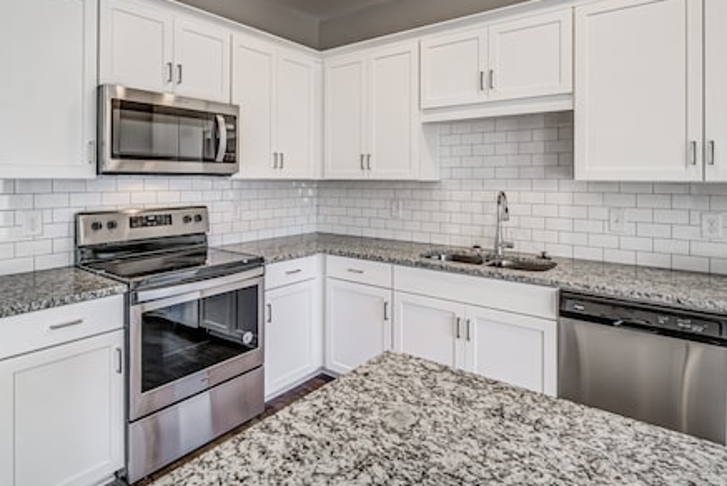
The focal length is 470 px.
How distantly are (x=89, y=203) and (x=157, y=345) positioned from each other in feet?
2.96

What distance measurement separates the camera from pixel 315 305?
3252mm

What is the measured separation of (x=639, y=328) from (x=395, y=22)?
2.68 meters

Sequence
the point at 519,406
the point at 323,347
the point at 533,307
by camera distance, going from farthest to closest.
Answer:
1. the point at 323,347
2. the point at 533,307
3. the point at 519,406

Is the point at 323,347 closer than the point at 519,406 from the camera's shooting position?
No

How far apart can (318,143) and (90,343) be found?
2066 millimetres

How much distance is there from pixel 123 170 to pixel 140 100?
37 cm

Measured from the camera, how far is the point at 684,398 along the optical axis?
2.03 m

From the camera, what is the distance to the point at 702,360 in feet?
6.46

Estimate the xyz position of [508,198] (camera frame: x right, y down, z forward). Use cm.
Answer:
(94, -30, 305)

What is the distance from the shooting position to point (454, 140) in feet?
10.6

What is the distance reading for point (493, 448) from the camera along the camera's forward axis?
0.89m

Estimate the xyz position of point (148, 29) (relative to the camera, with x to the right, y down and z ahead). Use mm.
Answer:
(-1132, -1130, 2373)

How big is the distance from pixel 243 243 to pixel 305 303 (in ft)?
2.13

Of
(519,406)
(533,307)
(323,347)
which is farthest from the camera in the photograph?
(323,347)

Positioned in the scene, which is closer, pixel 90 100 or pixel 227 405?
pixel 90 100

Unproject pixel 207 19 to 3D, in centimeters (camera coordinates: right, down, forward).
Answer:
(-92, -131, 264)

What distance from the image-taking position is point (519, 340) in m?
2.47

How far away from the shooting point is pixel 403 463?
0.84 metres

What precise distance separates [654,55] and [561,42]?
1.47ft

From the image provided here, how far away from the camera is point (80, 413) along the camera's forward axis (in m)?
2.04

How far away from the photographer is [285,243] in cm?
343

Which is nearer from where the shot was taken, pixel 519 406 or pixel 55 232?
pixel 519 406
